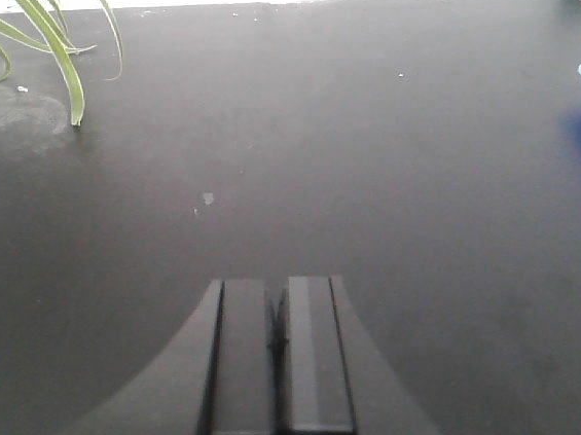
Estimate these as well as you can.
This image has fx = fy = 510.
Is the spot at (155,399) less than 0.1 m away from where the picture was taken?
Yes

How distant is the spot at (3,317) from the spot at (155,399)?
0.259 m

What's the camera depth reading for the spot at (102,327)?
0.283 m

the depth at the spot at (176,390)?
0.079 m

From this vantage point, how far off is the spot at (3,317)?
0.290 m

